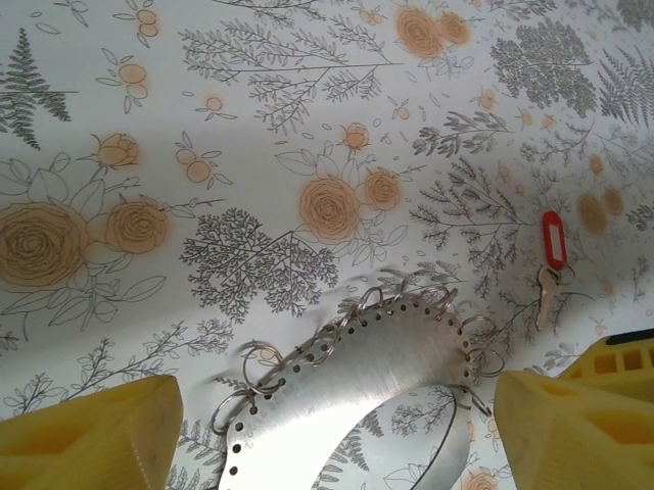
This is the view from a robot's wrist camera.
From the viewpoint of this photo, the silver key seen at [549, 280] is 12.2 inches away.
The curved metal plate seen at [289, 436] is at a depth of 7.9 inches.
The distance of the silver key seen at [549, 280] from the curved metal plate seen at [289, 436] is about 9.1 inches.
